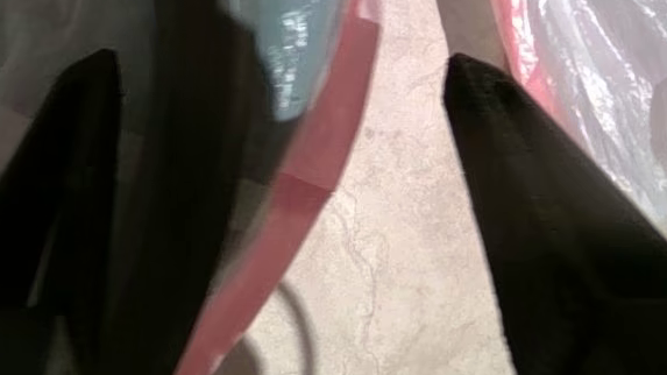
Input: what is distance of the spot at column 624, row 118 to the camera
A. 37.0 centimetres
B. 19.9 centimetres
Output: A. 37.0 centimetres
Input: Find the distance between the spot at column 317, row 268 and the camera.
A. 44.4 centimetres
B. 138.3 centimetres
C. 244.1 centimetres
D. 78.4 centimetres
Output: A. 44.4 centimetres
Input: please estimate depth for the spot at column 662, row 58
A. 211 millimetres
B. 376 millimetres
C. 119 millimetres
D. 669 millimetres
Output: B. 376 millimetres
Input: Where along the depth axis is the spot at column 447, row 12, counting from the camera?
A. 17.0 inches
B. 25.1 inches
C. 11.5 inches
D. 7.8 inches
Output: A. 17.0 inches
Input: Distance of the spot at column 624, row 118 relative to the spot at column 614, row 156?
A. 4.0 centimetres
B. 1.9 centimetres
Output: B. 1.9 centimetres
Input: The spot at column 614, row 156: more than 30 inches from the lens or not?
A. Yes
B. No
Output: B. No
